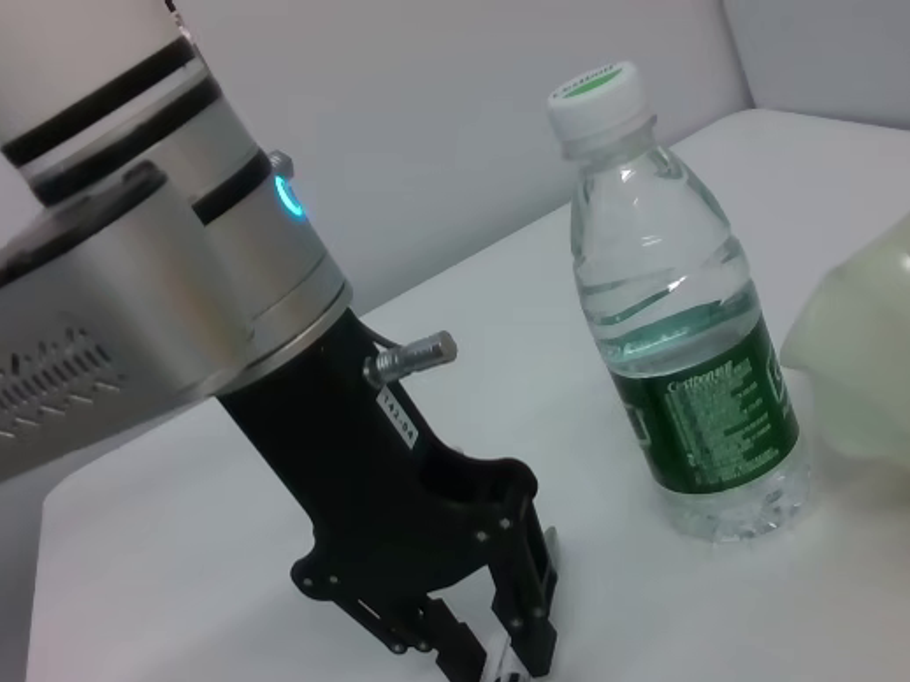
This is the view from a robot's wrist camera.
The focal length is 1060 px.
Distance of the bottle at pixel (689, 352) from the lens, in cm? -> Looks like 36.4 cm.
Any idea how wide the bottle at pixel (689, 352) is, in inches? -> That'd be about 2.3 in.
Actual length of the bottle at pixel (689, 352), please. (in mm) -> 179 mm, roughly.
